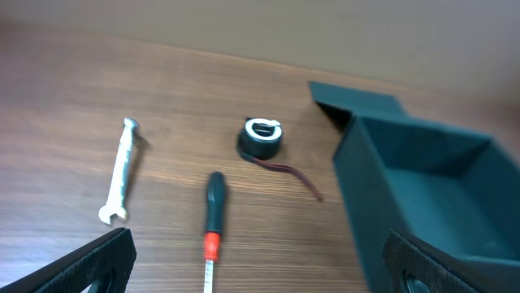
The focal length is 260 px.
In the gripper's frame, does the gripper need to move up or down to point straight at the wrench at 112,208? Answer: To aim directly at the wrench at 112,208, the end effector must shift, in its own frame, down.
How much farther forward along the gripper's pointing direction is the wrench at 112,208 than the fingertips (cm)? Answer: The approach depth from the fingertips to the wrench at 112,208 is about 13.0 centimetres.
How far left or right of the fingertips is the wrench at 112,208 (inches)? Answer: Compared with the fingertips, the wrench at 112,208 sits off to the side by 5.6 inches left.
